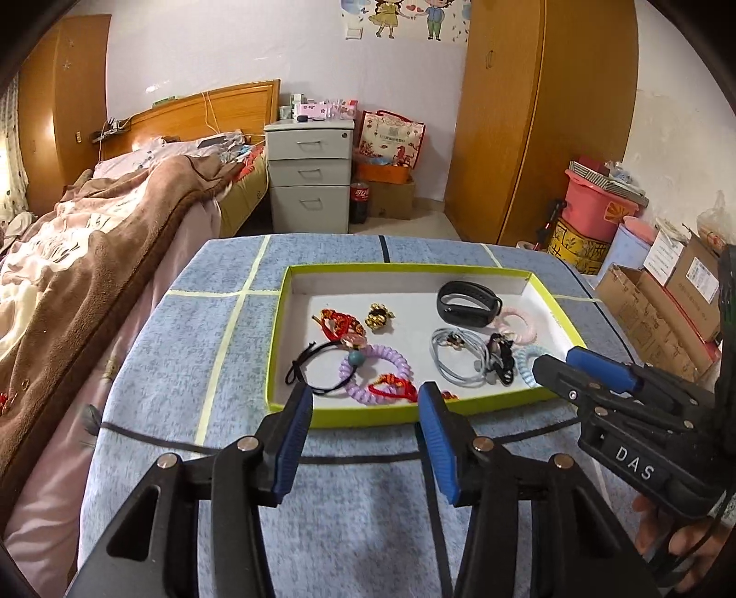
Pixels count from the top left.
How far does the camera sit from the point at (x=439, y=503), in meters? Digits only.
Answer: 0.146
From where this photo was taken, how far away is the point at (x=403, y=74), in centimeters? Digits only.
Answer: 116.0
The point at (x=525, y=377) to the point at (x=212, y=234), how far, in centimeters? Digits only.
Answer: 81.9
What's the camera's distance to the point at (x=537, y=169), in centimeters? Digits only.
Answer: 80.2
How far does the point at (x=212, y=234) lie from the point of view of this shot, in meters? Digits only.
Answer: 0.714
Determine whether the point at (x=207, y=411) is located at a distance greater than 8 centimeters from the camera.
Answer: yes
